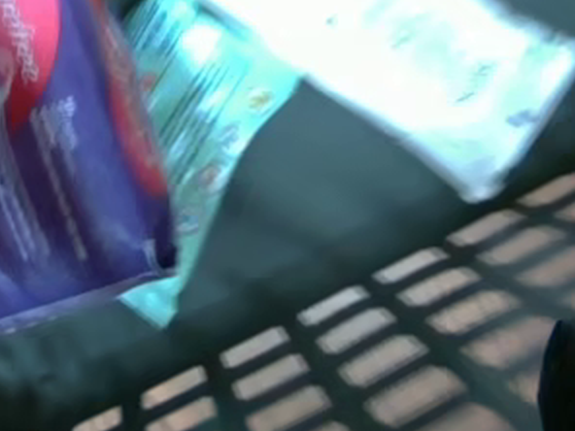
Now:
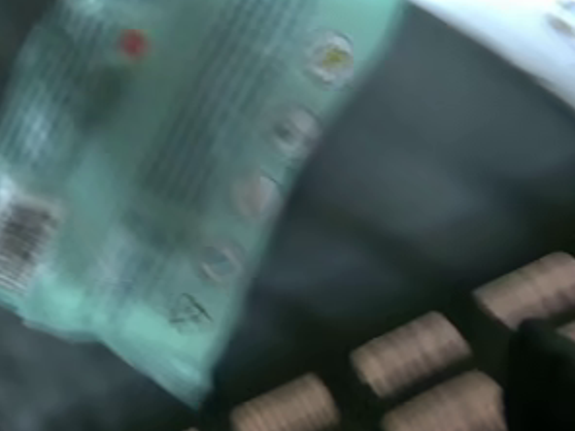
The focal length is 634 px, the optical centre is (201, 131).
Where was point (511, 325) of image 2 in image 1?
[396, 285]
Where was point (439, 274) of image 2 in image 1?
[354, 263]
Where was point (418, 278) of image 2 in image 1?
[341, 266]
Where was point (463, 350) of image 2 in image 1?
[367, 302]
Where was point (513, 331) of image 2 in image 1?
[397, 287]
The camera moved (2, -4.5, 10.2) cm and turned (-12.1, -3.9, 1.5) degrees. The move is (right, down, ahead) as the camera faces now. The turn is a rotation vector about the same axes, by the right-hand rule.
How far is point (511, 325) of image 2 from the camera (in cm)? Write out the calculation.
Same point in image 1: (396, 285)
Lens distortion: small
With the camera's turn undone = (396, 285) rotated by (12.1, 3.9, -1.5) degrees = (441, 144)
Disparity in y = 144 − 325 = -181 px
Pixels from centre = 144 − 131 = 13 px
Depth = (focal length × move down − pixels from centre × move ahead) ÷ disparity = (634 × (-4.5) − 13 × 10.2) ÷ (-181) = (-2853 − 132.6) ÷ (-181) = -2985.6 ÷ (-181) = 16.5 cm
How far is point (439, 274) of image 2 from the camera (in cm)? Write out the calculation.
Same point in image 1: (354, 263)
Lens distortion: small
With the camera's turn undone = (354, 263) rotated by (12.1, 3.9, -1.5) degrees = (399, 124)
Disparity in y = 124 − 274 = -150 px
Pixels from centre = 124 − 131 = -7 px
Depth = (focal length × move down − pixels from centre × move ahead) ÷ disparity = (634 × (-4.5) − (-7) × 10.2) ÷ (-150) = (-2853 − (-71.4)) ÷ (-150) = -2781.6 ÷ (-150) = 18.5 cm
